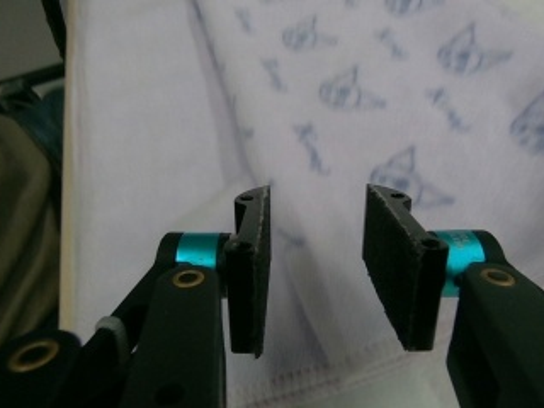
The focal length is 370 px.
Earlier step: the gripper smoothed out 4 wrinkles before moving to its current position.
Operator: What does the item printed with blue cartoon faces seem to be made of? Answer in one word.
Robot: fabric
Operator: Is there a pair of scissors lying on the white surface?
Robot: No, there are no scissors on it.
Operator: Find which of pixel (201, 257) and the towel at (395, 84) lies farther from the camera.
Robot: Of pixel (201, 257) and the towel at (395, 84), the one sitting further away is the towel at (395, 84).
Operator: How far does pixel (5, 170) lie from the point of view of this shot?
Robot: From the viewpoint of this photo, pixel (5, 170) is 271 millimeters away.
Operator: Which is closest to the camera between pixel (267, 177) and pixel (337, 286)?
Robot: When pixel (267, 177) and pixel (337, 286) are compared by distance to the camera, the closer is pixel (337, 286).
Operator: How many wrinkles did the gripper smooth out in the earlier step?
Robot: 4 wrinkles
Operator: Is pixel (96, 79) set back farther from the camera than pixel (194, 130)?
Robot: yes
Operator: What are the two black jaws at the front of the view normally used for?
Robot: gripping and holding objects
